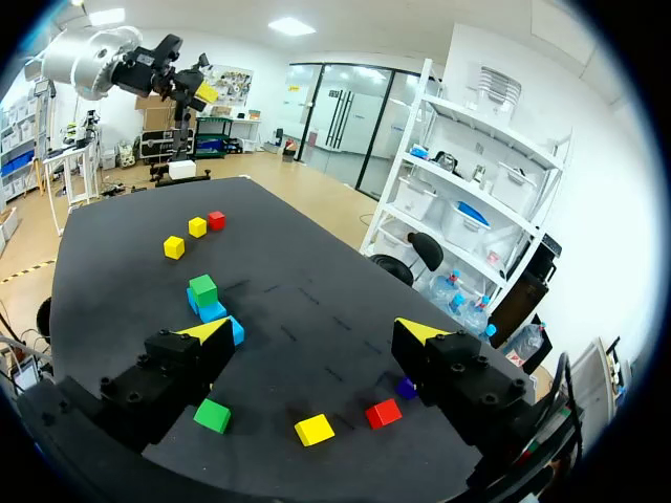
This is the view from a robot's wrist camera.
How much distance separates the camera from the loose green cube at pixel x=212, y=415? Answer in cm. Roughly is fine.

Around 15 cm.

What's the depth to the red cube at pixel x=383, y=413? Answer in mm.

I'd estimate 200 mm.

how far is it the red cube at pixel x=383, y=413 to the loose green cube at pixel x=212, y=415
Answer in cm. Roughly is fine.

I'd say 19 cm.

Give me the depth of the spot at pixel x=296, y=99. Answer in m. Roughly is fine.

It's 3.72 m away.

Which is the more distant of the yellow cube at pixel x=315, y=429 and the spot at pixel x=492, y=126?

The spot at pixel x=492, y=126 is further.

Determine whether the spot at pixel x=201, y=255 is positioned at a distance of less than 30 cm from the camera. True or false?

false

